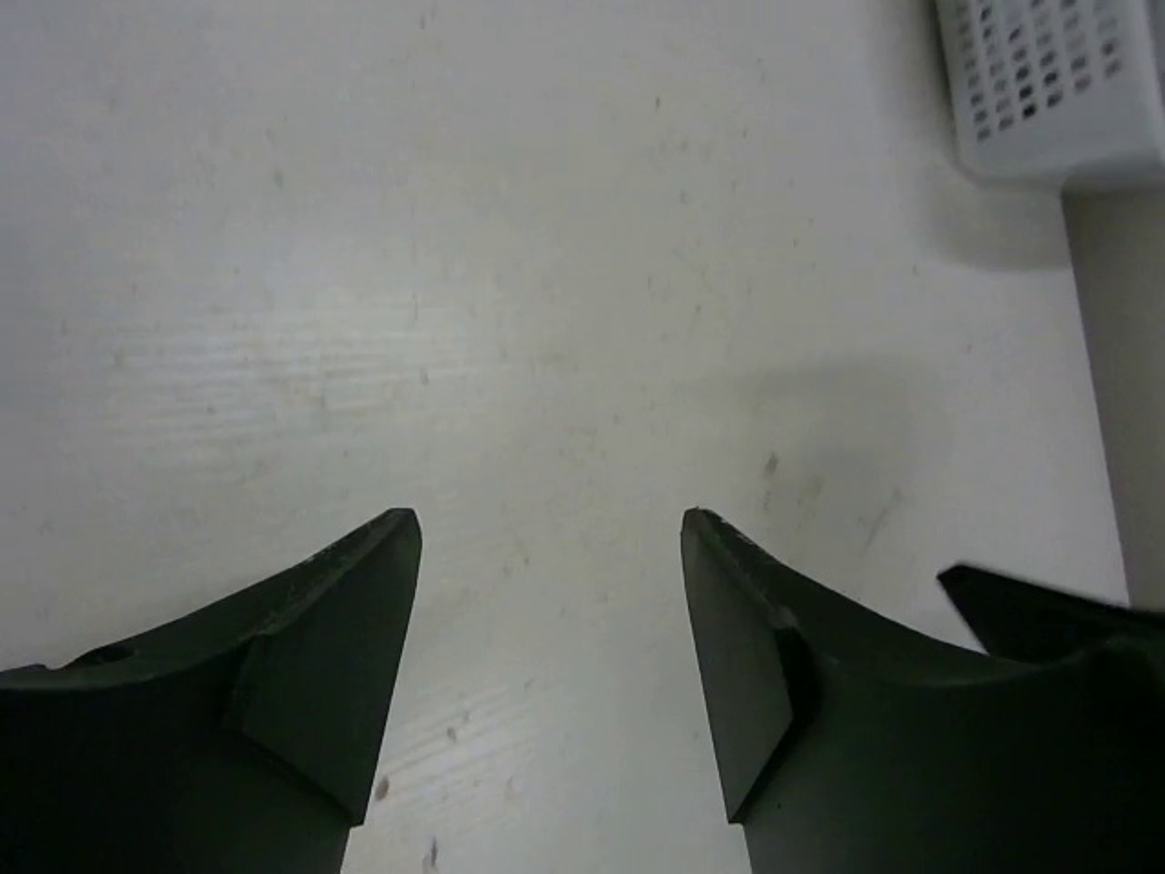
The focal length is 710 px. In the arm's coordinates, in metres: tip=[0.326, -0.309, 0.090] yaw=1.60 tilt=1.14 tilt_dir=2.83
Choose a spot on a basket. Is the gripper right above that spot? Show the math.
Basket: at (1053, 77)
Going straight down, the gripper lands at: (402, 535)
Gap right in the image ~ 0.326 m
Gap up in the image ~ 0.245 m
Image right, in the arm's axes = (cos(yaw), sin(yaw)) = (cos(1.60), sin(1.60)) = (-0.029, 1.000)
Image up, in the arm's axes = (-sin(yaw), cos(yaw)) = (-1.000, -0.029)
Move = gap right * image right + gap up * image up = 0.326 * (-0.029, 1.000) + 0.245 * (-1.000, -0.029) = (-0.254, 0.319) m
Target = tip + move = (0.326, -0.309) + (-0.254, 0.319) = (0.072, 0.010) m
Distance to move = sqrt((-0.254)**2 + 0.319**2) = 0.408 m
Lined up (within 0.02 m)? 0.408 >= 0.02, so no
